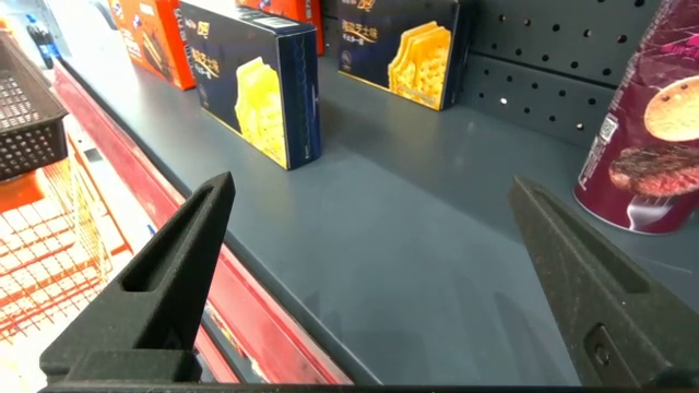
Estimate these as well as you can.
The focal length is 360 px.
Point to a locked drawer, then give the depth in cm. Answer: I can't tell, because I don't see any locked drawer.
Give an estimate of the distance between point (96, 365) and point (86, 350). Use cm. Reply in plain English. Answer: About 0.6 cm apart.
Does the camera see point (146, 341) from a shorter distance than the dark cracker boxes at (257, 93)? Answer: Yes.
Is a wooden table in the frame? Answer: No.
